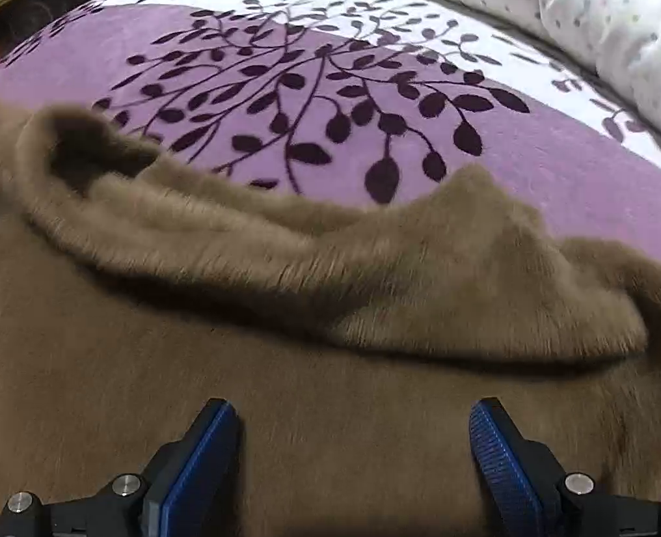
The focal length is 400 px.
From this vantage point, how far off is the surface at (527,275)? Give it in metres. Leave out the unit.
0.115
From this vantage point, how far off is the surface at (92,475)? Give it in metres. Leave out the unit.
0.106
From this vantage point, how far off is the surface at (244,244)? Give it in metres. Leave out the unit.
0.128
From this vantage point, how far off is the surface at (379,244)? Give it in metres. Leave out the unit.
0.121
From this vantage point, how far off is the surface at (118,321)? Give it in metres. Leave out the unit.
0.141
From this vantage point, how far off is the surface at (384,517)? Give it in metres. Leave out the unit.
0.100
